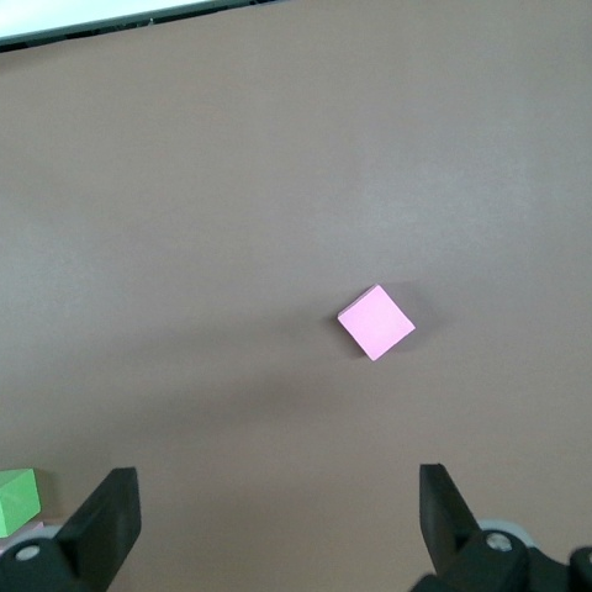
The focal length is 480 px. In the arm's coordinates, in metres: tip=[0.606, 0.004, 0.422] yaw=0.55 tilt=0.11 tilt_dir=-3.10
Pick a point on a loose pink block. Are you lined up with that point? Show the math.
Loose pink block: pixel (375, 322)
Going straight down, the gripper lands at: (334, 324)
Offset right in the image ≈ 0.047 m
Offset up in the image ≈ 0.010 m
Image right, in the arm's axes = (cos(yaw), sin(yaw)) = (cos(0.55), sin(0.55)) = (0.853, 0.523)
Image up, in the arm's axes = (-sin(yaw), cos(yaw)) = (-0.523, 0.853)
Move = offset right × image right + offset up × image up = 0.047 × (0.853, 0.523) + 0.010 × (-0.523, 0.853) = (0.035, 0.033) m
Goal = tip + move = (0.606, 0.004) + (0.035, 0.033) = (0.641, 0.037) m
Length of the move = √(0.035² + 0.033²) = 0.048 m
Lined up (within 0.02 m)? 0.048 ≥ 0.02, so no
